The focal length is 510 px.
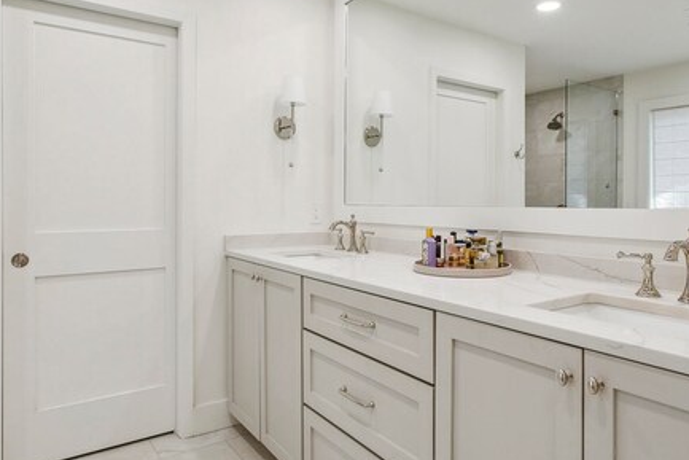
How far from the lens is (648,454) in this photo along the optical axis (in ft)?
2.78

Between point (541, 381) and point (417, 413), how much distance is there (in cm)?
42

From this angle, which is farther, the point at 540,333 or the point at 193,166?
the point at 193,166

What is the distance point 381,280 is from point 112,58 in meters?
1.65

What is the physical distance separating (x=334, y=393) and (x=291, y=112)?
5.08 feet

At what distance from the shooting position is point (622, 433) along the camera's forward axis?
0.88 metres

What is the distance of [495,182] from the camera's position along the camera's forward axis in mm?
1956

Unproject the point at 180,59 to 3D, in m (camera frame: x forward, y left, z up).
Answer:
(2.41, 0.77, 0.80)

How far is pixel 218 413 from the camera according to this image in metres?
2.52

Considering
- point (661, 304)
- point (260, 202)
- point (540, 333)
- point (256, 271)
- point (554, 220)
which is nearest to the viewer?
point (540, 333)

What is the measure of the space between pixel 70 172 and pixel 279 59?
45.0 inches

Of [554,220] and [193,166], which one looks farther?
[193,166]

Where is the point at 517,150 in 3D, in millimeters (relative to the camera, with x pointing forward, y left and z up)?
(1850, -646, 296)

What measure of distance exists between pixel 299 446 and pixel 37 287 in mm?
1293

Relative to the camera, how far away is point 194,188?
7.97 ft

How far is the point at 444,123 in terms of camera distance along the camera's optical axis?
223 centimetres

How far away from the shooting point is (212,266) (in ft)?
8.19

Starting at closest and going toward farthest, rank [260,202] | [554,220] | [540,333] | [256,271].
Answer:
[540,333]
[554,220]
[256,271]
[260,202]

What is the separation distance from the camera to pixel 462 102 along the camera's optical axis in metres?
2.12

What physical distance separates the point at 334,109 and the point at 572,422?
2190 millimetres

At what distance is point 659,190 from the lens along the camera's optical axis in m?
1.43

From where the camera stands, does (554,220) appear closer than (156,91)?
Yes

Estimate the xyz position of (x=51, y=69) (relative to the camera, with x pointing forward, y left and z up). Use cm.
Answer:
(218, 123, 68)
